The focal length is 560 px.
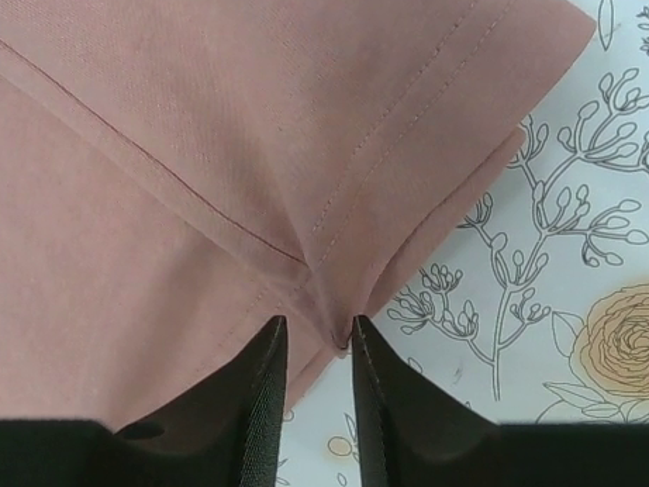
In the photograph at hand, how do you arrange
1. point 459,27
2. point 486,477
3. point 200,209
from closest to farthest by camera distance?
point 486,477 < point 459,27 < point 200,209

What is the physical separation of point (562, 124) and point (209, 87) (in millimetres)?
94

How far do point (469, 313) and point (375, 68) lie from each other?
7.8 cm

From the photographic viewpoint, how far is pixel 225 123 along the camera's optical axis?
14.4cm

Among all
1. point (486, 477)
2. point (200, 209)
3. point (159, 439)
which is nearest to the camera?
point (486, 477)

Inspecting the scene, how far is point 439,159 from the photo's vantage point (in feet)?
0.47

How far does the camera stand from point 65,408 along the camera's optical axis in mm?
202

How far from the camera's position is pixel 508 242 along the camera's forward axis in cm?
16.0

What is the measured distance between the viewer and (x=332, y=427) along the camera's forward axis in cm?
18.9

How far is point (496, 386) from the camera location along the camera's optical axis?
0.17 meters

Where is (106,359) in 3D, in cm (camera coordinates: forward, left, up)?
(19.2, 7.6, -4.1)

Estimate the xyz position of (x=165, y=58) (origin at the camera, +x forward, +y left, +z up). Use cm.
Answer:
(14.4, 4.1, 4.8)

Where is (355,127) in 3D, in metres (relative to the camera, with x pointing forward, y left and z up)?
(0.142, -0.008, 0.030)

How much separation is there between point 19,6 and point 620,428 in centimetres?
16.9

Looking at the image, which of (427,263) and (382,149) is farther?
(427,263)

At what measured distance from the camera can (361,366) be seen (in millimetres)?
115

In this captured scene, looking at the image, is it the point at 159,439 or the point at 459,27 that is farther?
the point at 459,27

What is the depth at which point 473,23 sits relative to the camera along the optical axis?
0.13 metres

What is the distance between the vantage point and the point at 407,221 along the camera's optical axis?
0.15m

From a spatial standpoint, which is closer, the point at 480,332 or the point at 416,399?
the point at 416,399

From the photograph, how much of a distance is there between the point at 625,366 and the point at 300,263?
104 mm

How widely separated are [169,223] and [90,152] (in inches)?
1.23

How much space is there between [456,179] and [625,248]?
55 mm
